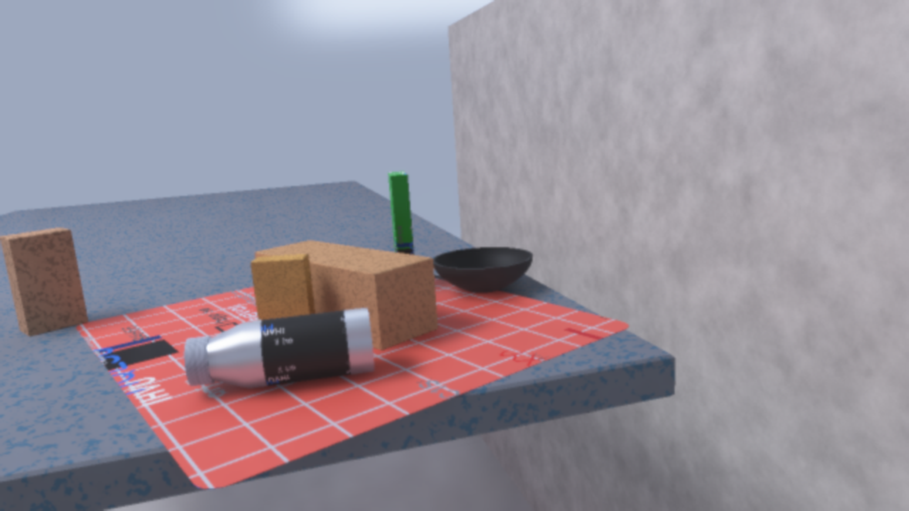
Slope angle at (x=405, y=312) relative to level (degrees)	90
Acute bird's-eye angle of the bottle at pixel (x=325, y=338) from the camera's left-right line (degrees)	12
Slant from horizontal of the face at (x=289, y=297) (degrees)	90
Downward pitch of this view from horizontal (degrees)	12
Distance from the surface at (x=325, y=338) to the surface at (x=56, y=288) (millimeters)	317
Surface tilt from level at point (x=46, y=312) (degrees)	90
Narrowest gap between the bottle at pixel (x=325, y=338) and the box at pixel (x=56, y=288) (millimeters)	234
